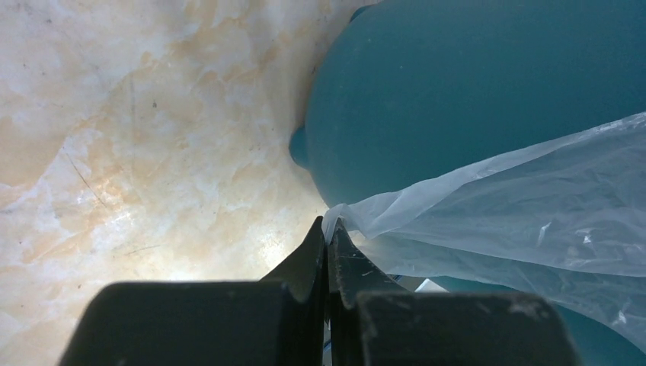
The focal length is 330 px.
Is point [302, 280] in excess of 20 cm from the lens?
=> No.
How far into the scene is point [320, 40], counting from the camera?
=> Roughly 25.7 cm.
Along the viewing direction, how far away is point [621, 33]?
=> Roughly 11.6 cm.
